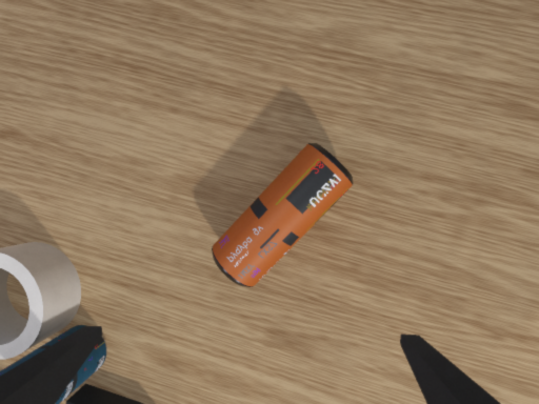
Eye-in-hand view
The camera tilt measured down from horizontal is 83°.
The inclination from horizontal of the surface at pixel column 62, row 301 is 90°.
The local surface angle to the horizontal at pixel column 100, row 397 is 90°.
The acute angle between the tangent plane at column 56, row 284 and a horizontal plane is 90°.
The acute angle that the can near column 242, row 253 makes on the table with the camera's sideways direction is 47°.
